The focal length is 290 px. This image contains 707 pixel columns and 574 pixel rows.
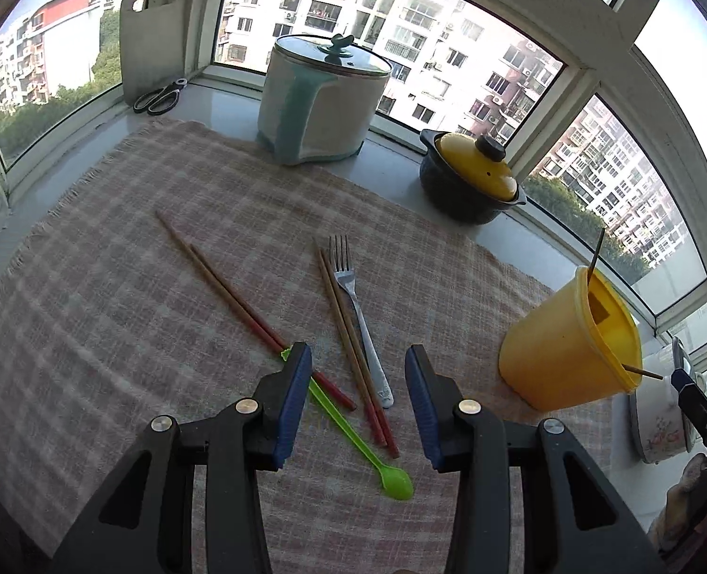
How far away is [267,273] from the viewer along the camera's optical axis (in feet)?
0.909

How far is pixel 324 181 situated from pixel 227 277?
188mm

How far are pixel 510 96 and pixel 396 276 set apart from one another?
396mm

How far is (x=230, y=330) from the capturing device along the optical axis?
0.780 ft

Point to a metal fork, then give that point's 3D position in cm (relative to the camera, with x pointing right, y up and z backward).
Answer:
(355, 301), at (0.2, -1.4, -28.8)

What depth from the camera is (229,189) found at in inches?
12.30

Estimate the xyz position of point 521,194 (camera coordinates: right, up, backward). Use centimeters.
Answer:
(27.7, 15.2, -40.7)

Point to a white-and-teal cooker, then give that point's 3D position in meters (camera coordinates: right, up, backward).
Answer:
[322,103], at (-0.037, 0.214, -0.290)

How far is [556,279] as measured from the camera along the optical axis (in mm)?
463

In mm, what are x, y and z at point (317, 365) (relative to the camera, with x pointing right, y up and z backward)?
(-32, -69, -250)

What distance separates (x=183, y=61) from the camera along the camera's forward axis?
378 mm

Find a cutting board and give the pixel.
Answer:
[152,41]

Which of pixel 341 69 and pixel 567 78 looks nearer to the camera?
pixel 341 69

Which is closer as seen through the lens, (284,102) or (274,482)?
(274,482)

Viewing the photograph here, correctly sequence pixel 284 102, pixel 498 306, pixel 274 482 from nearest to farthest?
pixel 274 482 → pixel 284 102 → pixel 498 306

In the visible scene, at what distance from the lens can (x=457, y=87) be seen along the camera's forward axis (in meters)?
0.399

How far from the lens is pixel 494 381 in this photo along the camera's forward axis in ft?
0.978

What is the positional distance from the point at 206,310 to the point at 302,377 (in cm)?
17.7

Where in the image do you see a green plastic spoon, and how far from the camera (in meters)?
[355, 438], 0.225 meters

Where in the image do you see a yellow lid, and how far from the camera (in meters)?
(473, 178), 0.356 meters

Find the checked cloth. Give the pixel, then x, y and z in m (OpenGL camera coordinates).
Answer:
(119, 310), at (-0.216, -0.024, -0.204)

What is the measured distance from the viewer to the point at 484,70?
1.164 ft

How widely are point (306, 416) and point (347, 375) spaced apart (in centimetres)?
5.3
